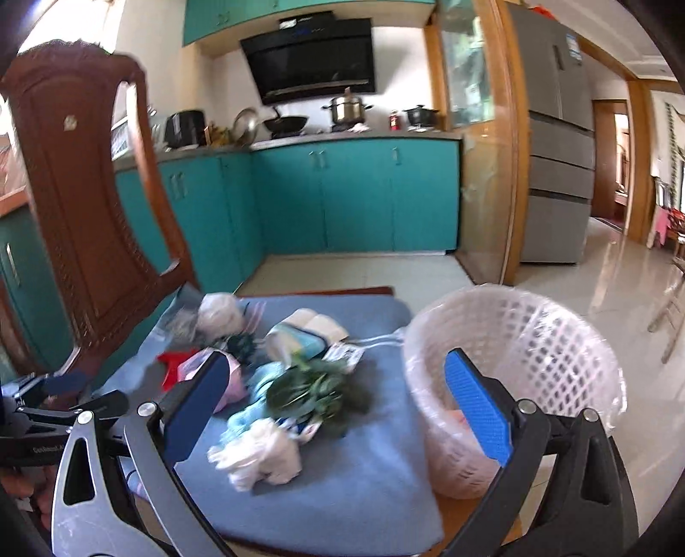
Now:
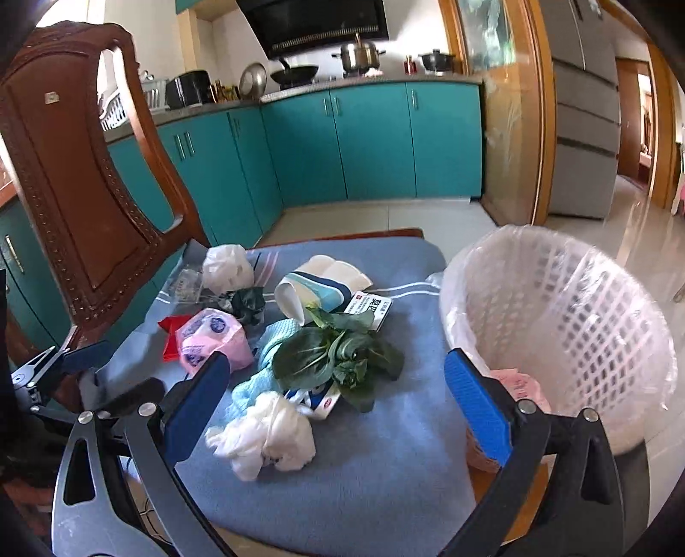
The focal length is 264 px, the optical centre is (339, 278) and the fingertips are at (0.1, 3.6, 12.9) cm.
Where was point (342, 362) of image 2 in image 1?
[322, 397]
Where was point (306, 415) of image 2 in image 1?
[293, 438]
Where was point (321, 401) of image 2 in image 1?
[305, 428]
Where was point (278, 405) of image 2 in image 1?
[272, 427]
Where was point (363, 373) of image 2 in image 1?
[339, 406]
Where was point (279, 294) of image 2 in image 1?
[268, 341]
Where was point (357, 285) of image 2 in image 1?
[335, 337]
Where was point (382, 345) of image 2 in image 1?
[354, 386]
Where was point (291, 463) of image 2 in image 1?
[280, 477]
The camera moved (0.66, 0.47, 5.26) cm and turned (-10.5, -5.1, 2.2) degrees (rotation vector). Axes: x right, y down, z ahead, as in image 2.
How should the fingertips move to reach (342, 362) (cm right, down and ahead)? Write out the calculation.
In image 1: (322, 397)
Lens distortion: too large to triangulate
Depth ≈ 19.1 cm
Right of the camera ≈ 0.2 cm
Down from the camera ≈ 6.3 cm
From the fingertips = (right, down, depth) - fingertips = (0.2, 6.3, 19.1) - (0.1, 3.6, 12.9) = (0.1, 2.7, 6.2) cm
Would the fingertips close on that exact spot? no
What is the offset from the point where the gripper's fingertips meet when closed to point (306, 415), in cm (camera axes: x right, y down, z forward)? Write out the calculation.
In image 1: (293, 438)
Lens distortion: too large to triangulate
Depth ≈ 17.6 cm
Right of the camera ≈ -2.4 cm
Down from the camera ≈ 10.2 cm
From the fingertips = (right, down, depth) - fingertips = (-2.4, 10.2, 17.6) - (0.1, 3.6, 12.9) = (-2.5, 6.6, 4.7) cm
Would the fingertips close on that exact spot? no
